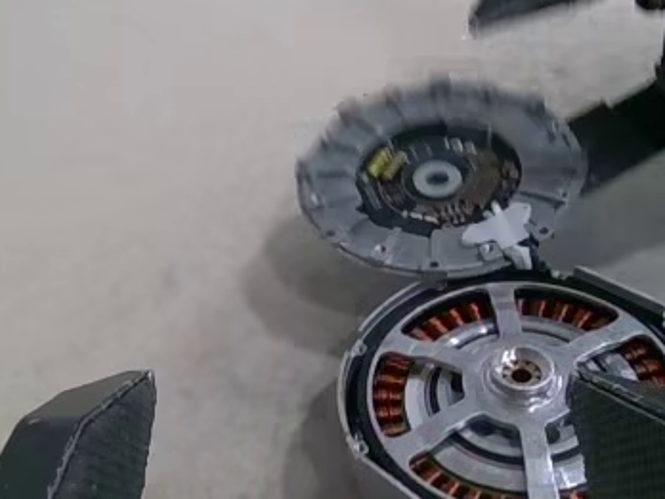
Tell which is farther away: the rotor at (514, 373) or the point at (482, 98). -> The point at (482, 98)
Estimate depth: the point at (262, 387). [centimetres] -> 23.1 cm
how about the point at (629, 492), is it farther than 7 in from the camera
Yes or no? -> No
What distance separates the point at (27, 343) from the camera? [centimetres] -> 26.2 cm
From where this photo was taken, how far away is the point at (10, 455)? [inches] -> 2.8 in
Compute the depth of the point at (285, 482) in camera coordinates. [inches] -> 8.0 in
